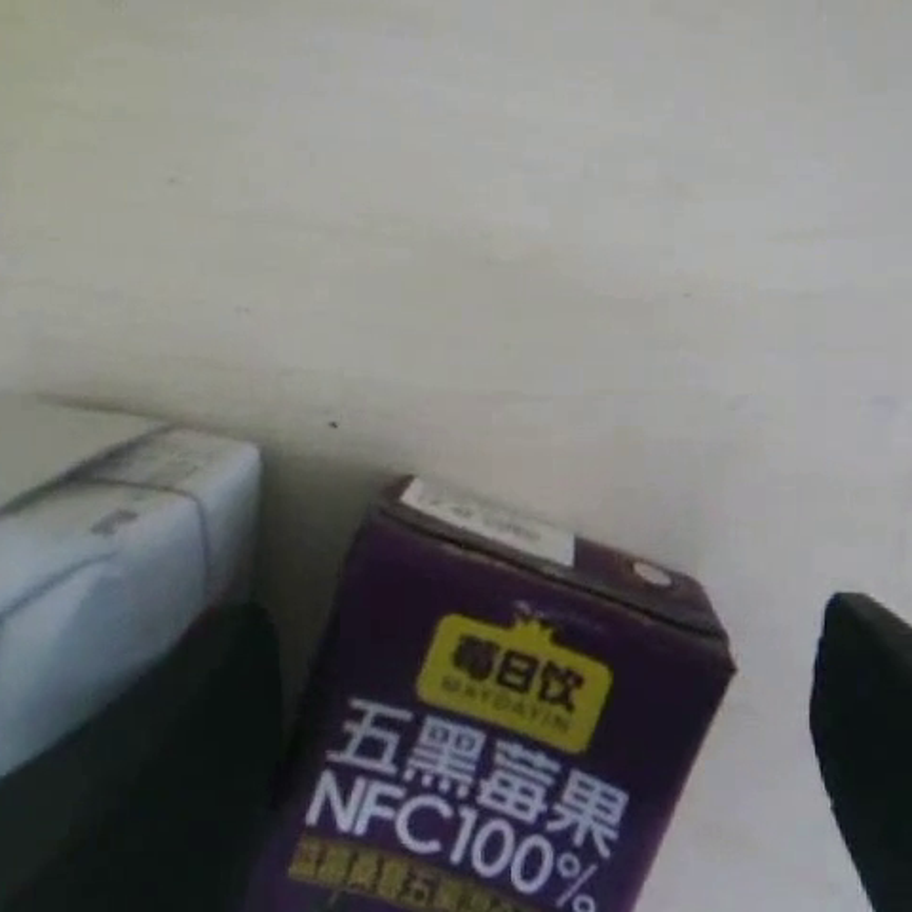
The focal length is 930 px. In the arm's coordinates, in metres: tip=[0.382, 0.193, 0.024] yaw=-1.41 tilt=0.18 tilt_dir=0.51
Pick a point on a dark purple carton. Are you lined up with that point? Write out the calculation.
Dark purple carton: at (517, 688)
Going straight down, the gripper lands at: (545, 666)
Gap right in the picture ≈ -0.003 m
Gap up in the picture ≈ -0.001 m
Picture right, in the arm's axes = (cos(yaw), sin(yaw)) = (cos(-1.41), sin(-1.41)) = (0.160, -0.987)
Picture up, in the arm's axes = (-sin(yaw), cos(yaw)) = (0.987, 0.160)
Move = gap right * picture right + gap up * picture up = -0.003 * (0.160, -0.987) + (-0.001) * (0.987, 0.160) = (-0.001, 0.003) m
Target = tip + move = (0.382, 0.193) + (-0.001, 0.003) = (0.381, 0.196) m
Length of the move = sqrt((-0.001)^2 + 0.003^2) = 0.003 m
Lined up (within 0.02 m)? 0.003 < 0.02, so yes
